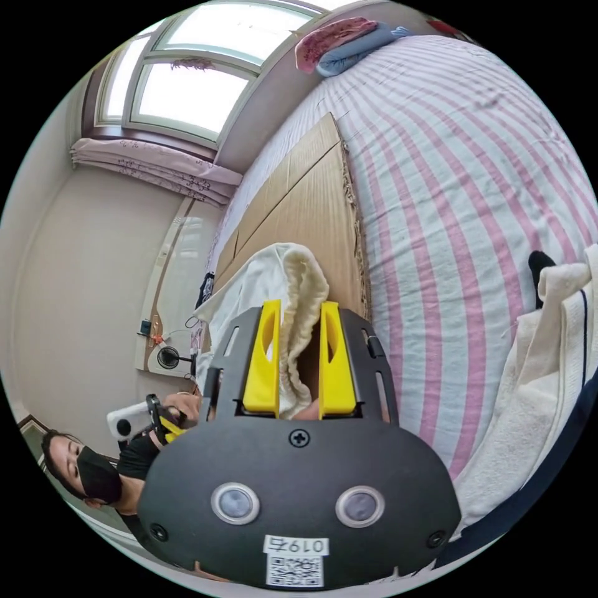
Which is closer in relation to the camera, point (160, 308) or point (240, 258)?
point (240, 258)

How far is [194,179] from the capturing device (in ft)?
6.497

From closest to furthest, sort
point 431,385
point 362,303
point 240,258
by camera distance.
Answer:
1. point 431,385
2. point 362,303
3. point 240,258

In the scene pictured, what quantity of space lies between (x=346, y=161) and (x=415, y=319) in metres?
0.376

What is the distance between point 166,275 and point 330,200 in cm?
258.3

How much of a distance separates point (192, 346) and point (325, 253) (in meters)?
2.138

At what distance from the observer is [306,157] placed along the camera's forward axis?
1.657ft

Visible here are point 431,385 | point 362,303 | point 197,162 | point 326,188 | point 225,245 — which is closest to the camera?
point 431,385

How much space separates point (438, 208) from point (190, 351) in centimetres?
234.5

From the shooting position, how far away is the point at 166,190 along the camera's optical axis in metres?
2.127

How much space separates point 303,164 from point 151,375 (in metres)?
2.636

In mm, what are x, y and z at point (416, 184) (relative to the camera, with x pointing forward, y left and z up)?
(203, -188, 190)

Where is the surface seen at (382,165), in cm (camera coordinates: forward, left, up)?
(26.5, -17.0, 27.9)

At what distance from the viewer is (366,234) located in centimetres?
27.5

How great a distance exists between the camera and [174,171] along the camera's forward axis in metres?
1.783

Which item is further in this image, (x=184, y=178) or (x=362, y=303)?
(x=184, y=178)

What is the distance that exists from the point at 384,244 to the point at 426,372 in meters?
0.188

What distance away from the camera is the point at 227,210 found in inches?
85.72

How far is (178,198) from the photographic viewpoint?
88.92 inches

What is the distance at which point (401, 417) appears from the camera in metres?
0.170

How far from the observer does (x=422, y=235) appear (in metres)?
0.192

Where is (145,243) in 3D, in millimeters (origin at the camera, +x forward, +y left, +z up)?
(1937, 2272, 909)

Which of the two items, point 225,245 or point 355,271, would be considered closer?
point 355,271
